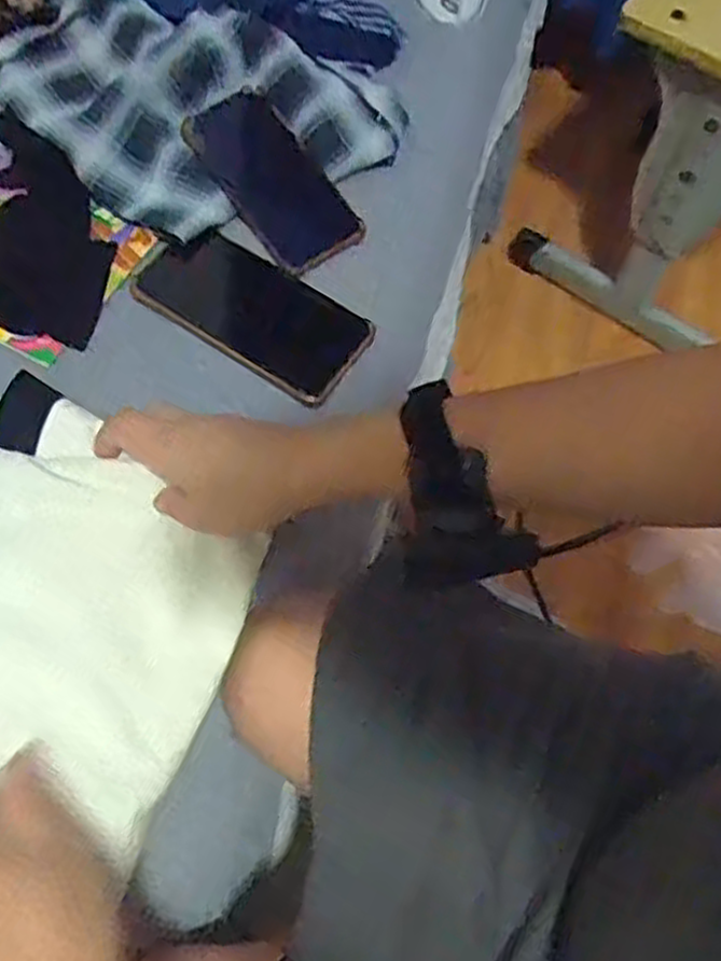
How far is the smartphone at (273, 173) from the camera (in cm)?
62.8
